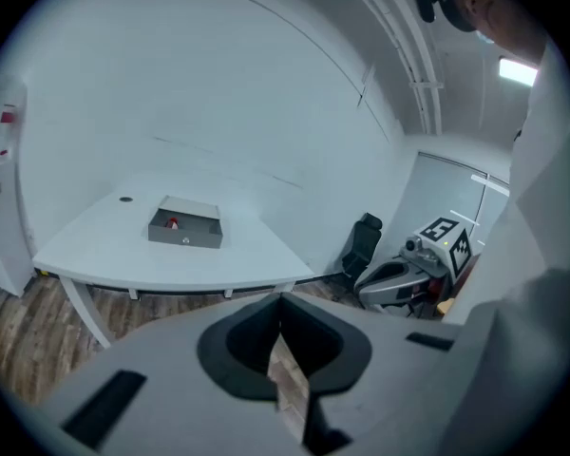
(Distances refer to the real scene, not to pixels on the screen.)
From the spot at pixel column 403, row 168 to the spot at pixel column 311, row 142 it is 217.0 centimetres.
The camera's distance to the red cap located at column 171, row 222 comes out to 41.5 centimetres.
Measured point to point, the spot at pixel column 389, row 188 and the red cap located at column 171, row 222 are 265.5 centimetres apart.
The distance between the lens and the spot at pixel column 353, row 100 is 92.3 centimetres.
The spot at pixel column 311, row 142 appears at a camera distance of 92.0 centimetres.
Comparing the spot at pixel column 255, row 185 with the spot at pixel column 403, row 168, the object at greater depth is the spot at pixel column 403, row 168.
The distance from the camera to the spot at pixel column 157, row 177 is 53.9 centimetres.
